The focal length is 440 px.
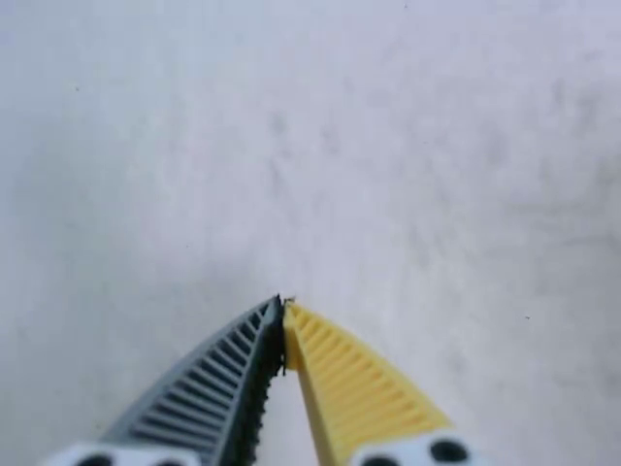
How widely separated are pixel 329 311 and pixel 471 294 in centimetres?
5.0

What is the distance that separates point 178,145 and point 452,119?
11.3 cm

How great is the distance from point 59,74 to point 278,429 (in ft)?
0.580

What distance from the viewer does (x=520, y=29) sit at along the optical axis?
0.625 feet

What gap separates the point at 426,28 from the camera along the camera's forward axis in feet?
0.637

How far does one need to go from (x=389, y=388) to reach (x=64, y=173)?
0.513 feet

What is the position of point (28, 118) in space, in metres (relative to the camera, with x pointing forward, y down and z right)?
(0.189, -0.051, -0.122)

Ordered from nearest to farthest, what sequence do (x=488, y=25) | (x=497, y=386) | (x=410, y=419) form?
(x=410, y=419), (x=497, y=386), (x=488, y=25)

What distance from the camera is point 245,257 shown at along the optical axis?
0.164 m

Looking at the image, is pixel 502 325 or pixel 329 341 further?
pixel 502 325

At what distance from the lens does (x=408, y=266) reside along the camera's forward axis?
0.524 feet

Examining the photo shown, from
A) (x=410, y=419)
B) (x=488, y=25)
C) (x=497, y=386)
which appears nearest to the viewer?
(x=410, y=419)

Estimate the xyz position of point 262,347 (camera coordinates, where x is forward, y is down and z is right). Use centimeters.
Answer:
(10.9, 2.7, -1.2)

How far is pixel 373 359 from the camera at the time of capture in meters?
0.104

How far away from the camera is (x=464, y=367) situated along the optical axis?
0.148 meters

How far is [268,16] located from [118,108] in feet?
0.257

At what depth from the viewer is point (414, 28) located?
19.4 cm

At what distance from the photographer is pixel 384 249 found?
0.162 m

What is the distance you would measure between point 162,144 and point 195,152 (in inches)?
0.58

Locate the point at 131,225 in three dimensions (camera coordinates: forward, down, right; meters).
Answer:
(0.170, -0.004, -0.070)

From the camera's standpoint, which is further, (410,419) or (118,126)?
(118,126)

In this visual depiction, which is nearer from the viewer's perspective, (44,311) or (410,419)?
(410,419)

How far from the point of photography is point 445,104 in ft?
0.593
